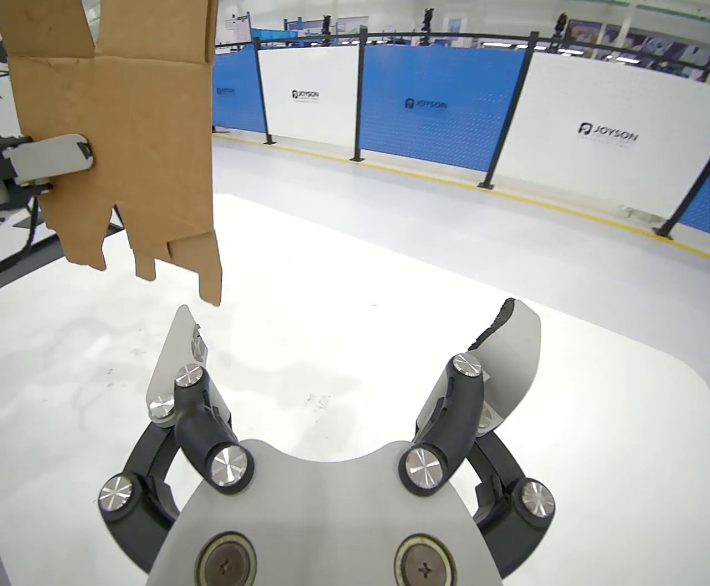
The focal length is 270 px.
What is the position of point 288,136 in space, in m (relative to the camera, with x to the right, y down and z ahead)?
(-0.605, -1.913, 3.327)

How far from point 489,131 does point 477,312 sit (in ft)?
8.229

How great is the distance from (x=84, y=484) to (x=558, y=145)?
2922 mm

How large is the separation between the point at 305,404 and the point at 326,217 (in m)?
1.889

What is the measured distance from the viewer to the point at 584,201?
2054 millimetres

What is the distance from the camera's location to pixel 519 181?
88.52 inches

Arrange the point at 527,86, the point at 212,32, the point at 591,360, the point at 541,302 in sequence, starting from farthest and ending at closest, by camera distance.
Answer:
the point at 527,86, the point at 541,302, the point at 591,360, the point at 212,32

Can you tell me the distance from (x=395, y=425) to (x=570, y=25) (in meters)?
4.995

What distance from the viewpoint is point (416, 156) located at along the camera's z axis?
8.656 ft

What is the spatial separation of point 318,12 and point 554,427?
5.446m

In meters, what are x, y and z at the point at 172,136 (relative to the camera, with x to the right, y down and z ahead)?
(-0.082, -0.077, 0.133)

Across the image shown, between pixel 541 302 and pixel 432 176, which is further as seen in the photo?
pixel 432 176

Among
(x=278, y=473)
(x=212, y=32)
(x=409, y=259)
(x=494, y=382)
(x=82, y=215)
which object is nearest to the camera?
(x=278, y=473)

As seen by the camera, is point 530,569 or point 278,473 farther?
point 530,569

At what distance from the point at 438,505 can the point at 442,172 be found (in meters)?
3.013

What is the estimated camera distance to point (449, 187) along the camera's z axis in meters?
2.456

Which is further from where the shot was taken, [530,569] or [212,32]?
[530,569]

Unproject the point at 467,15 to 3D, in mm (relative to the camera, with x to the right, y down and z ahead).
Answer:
(1878, -3865, 3387)

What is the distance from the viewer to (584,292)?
1.381 m

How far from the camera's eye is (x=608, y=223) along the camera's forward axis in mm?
1954

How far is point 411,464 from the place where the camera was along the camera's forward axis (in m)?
0.058

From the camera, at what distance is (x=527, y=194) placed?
2.262 metres

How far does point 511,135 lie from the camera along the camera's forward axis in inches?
81.46
